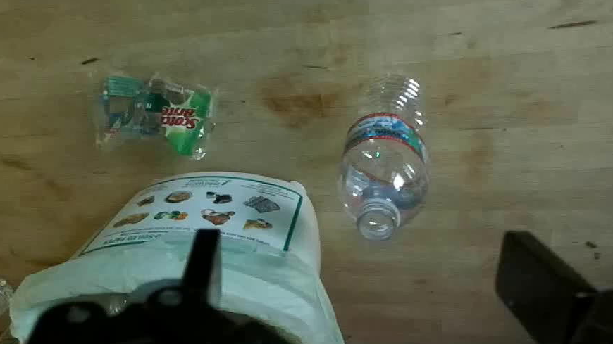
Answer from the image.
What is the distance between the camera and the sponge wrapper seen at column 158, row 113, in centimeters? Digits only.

51.8

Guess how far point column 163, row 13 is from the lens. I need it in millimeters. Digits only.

480

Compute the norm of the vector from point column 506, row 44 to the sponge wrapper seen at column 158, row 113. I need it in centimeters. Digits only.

32.7

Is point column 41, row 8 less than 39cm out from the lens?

no

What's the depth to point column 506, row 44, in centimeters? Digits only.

45.4

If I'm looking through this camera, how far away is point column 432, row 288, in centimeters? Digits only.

61.0

